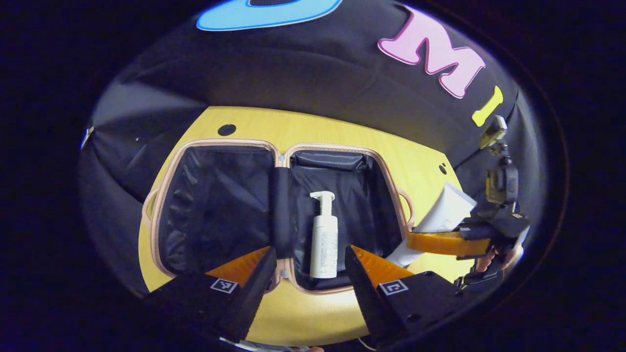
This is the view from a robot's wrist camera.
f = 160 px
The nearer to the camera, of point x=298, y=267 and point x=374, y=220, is point x=298, y=267.
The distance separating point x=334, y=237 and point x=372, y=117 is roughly 44 cm.
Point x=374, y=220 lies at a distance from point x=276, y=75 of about 48 cm.
